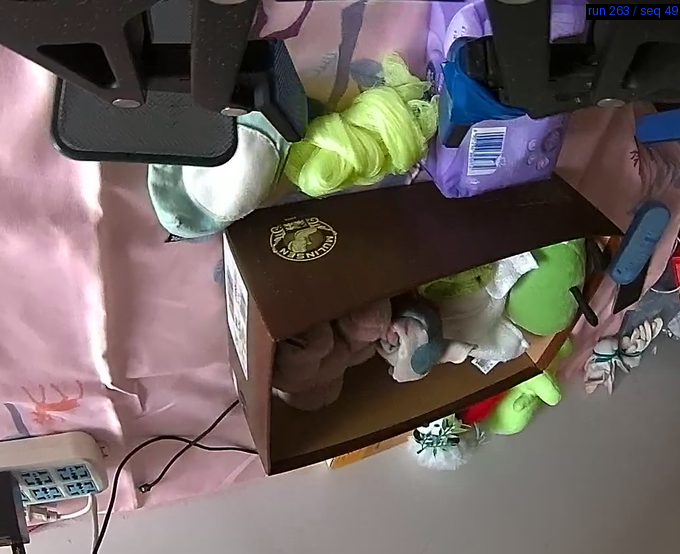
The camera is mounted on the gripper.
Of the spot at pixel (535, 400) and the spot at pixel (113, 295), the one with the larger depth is the spot at pixel (535, 400).
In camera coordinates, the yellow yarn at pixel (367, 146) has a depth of 284 mm.
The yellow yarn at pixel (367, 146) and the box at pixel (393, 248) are 67 mm apart.
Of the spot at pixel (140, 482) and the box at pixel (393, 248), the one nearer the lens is the box at pixel (393, 248).
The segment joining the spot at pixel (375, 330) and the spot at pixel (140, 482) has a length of 382 mm.
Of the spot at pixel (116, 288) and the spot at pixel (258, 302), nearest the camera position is the spot at pixel (258, 302).
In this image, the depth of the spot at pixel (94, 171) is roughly 254 mm.
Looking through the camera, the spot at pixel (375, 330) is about 359 mm away.
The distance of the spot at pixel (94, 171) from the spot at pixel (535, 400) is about 692 mm.
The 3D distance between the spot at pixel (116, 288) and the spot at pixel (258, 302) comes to 123 mm.
